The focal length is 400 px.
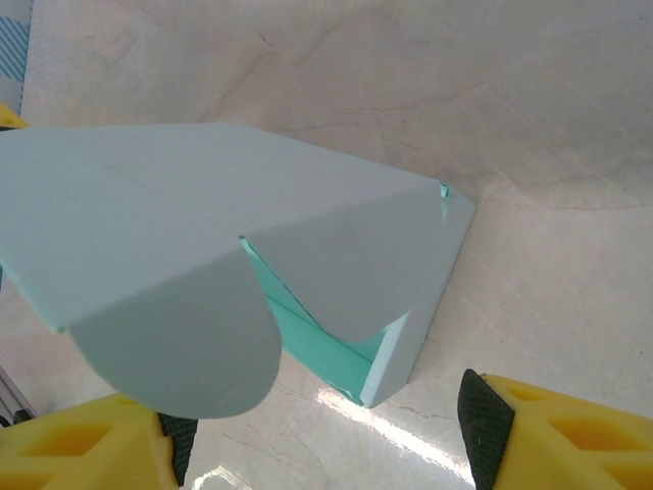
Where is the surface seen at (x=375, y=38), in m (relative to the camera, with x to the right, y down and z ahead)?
(0.031, -0.121, 0.232)

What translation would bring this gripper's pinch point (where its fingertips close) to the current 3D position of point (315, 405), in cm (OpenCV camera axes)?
(-0.5, 6.4, 15.5)

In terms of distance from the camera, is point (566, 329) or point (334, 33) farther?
point (334, 33)

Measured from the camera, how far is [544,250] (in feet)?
0.577

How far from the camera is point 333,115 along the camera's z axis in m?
0.248

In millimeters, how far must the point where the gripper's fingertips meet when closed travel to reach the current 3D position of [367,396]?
94

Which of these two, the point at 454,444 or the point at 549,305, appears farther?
the point at 454,444

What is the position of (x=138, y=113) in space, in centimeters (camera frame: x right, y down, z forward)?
(-18.0, -13.0, 39.0)

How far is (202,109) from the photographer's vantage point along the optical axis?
1.077 feet

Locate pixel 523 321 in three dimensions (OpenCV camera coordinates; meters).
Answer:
(0.091, 0.034, 0.180)

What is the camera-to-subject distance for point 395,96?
223 mm

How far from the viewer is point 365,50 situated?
235 mm

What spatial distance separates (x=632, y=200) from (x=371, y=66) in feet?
0.485

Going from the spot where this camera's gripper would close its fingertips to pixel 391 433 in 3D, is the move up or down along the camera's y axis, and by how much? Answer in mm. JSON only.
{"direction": "down", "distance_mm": 66}

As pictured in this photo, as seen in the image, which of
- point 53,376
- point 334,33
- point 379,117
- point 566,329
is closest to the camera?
point 566,329

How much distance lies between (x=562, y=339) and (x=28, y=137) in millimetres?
237

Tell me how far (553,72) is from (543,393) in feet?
0.513

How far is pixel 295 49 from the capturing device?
10.60 inches

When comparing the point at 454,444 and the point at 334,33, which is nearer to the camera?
the point at 454,444

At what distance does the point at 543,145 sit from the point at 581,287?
64mm

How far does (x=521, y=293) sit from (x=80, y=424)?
17.3cm

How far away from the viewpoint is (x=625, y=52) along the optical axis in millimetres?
161

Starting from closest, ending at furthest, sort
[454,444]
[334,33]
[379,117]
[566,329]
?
[566,329]
[454,444]
[379,117]
[334,33]

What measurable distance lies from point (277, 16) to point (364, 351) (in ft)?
0.769

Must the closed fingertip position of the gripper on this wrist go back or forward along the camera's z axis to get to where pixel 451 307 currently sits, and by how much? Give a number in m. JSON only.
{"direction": "forward", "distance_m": 0.107}

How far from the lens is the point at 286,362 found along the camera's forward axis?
0.863 ft

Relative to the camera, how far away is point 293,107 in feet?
0.879
